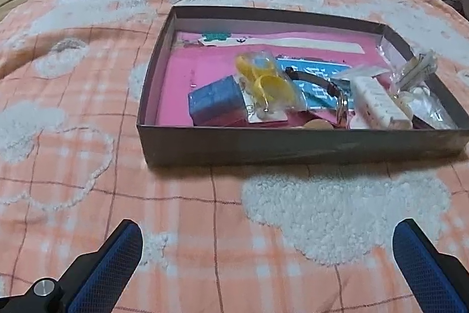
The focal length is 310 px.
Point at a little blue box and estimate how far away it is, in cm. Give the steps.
Pixel: (216, 101)
Edges: (188, 110), (243, 96)
Size in pixels = sqrt((243 - 188)^2 + (110 - 96)^2) = 57 px
Physical size ≈ 4.4 cm
Depth = focal length * physical size / size in pixels = 310 * 4.4 / 57 = 23.9 cm
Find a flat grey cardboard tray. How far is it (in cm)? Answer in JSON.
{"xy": [306, 146], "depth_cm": 22.6}
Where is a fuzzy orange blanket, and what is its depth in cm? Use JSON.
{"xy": [216, 272], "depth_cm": 17.7}
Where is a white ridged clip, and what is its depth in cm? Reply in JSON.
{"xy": [382, 104], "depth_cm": 25.0}
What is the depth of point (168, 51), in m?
0.33
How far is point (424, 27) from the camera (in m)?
0.55
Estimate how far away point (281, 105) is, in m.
0.26
